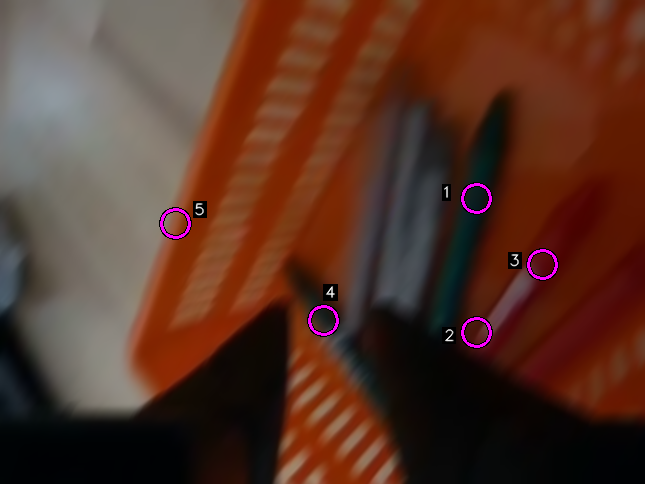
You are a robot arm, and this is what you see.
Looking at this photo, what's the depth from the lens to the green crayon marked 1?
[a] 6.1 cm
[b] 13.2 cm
b

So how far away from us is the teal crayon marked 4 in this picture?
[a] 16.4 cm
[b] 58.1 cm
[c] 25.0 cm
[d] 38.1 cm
a

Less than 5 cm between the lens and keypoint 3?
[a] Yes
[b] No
b

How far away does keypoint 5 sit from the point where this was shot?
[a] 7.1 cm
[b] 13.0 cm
b

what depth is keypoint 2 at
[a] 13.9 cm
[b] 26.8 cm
a

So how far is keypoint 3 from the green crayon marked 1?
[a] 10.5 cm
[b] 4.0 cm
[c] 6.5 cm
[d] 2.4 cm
d

